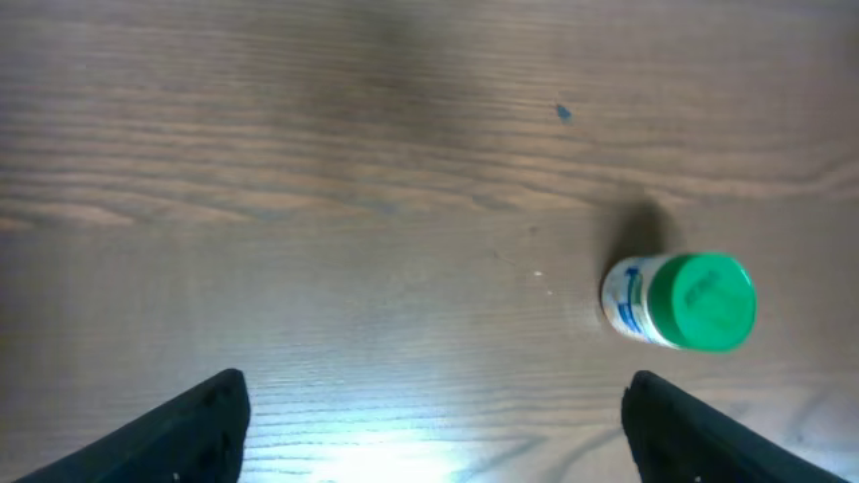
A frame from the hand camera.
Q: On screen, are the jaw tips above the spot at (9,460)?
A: yes
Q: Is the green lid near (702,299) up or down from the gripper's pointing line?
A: down
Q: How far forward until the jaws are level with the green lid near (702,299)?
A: approx. 0.165 metres
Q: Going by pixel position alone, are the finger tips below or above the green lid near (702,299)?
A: below
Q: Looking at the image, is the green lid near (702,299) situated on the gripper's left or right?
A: right
